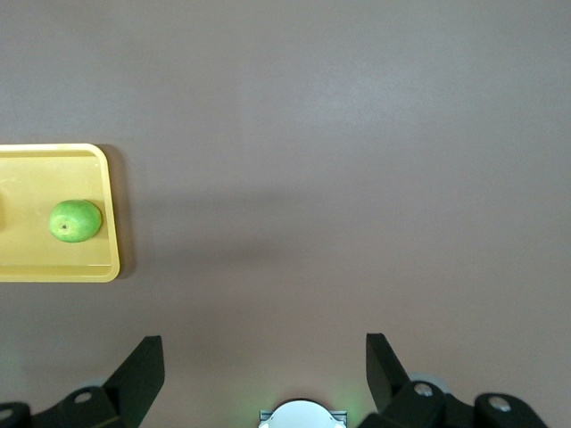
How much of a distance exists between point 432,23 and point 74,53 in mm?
612

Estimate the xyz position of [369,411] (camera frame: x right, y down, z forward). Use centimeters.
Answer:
(17.4, 41.5, 72.4)

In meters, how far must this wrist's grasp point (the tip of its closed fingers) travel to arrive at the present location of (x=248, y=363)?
0.608

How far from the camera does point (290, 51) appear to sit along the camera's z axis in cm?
57.9

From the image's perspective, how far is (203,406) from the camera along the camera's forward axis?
2.443 ft

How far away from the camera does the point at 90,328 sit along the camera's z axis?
2.358ft

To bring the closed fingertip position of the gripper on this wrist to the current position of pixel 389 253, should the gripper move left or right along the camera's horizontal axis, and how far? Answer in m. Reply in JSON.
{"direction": "right", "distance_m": 0.201}

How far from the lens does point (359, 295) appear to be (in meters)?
0.668

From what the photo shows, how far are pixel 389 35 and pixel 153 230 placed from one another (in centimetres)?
54.6

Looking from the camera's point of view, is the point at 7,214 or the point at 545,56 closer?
the point at 545,56

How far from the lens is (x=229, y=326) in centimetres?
69.9

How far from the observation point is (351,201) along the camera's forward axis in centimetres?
62.9

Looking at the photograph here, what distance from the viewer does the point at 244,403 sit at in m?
0.737

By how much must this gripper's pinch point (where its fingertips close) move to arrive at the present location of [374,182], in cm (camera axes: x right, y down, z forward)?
(16.6, -11.9, 45.5)

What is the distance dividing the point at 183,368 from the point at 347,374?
0.345 meters

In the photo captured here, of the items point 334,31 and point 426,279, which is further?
point 426,279

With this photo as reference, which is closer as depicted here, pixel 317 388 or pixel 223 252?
pixel 223 252

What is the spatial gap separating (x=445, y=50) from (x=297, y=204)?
35.8cm

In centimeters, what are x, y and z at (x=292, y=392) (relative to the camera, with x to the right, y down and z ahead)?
(1.0, 37.5, 72.4)

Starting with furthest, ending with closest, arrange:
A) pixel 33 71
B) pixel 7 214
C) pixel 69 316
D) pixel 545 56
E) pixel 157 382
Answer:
pixel 69 316
pixel 7 214
pixel 33 71
pixel 545 56
pixel 157 382

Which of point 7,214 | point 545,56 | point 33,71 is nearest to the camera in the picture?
point 545,56

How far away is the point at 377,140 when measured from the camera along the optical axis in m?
0.603

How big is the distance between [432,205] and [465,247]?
103 mm

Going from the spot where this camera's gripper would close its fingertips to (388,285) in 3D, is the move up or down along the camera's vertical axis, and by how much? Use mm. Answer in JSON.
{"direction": "down", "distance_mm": 75}

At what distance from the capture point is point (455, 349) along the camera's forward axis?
68.2 cm

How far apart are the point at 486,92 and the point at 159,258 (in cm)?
66.2

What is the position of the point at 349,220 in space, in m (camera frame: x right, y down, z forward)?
(0.114, 0.010, 0.637)
